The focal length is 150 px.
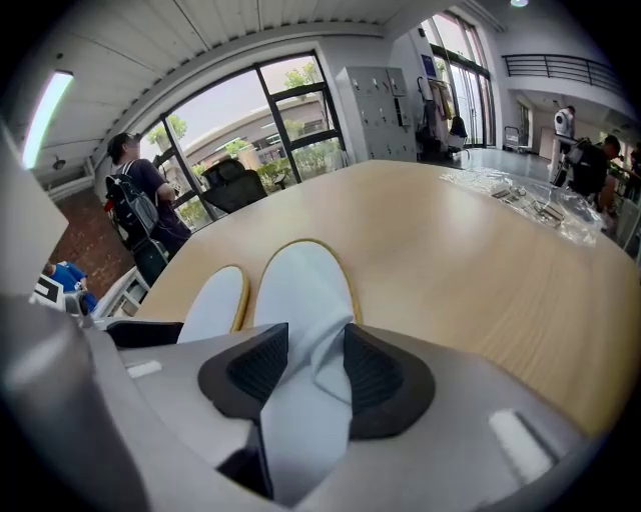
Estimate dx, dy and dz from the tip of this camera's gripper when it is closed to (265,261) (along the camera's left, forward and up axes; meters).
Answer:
(0.072, 0.111, 0.037)

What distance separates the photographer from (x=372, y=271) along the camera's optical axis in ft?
0.472

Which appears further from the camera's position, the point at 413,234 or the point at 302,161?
the point at 302,161

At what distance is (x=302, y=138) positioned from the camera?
2015 millimetres

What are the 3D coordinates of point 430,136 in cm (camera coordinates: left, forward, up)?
(-183.5, 178.9, 189.1)

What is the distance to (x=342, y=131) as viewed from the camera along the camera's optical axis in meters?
1.977

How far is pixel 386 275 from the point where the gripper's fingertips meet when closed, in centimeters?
8.2

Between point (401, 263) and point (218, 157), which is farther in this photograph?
point (218, 157)

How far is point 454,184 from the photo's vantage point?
0.237 meters

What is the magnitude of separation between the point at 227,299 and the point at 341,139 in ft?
8.964

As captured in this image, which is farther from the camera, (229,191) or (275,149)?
(275,149)

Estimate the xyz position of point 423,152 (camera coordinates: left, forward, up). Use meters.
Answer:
(-1.895, 2.131, 1.792)

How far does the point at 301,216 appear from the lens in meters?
0.312

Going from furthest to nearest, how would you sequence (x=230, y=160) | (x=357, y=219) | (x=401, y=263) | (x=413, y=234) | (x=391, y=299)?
(x=230, y=160) > (x=357, y=219) > (x=413, y=234) > (x=401, y=263) > (x=391, y=299)

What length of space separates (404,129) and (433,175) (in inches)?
84.65

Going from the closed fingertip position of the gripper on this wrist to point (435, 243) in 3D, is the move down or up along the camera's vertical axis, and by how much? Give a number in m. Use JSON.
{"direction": "up", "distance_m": 0.061}

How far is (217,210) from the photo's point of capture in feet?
7.377

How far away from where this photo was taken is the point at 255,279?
19.0 centimetres

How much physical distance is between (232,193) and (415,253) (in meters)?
1.218

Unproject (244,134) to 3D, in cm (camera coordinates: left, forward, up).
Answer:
(110.9, 180.2, 175.3)

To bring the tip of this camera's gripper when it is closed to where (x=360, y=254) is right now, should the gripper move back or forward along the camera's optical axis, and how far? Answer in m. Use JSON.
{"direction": "forward", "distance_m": 0.060}

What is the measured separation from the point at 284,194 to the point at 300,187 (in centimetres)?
6.9

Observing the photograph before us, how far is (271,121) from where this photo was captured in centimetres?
179.1

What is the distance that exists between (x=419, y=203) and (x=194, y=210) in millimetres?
3131

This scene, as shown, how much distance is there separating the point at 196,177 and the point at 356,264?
291.5 cm

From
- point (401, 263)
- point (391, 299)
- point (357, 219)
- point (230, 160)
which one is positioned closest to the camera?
point (391, 299)

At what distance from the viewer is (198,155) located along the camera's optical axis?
174.1cm
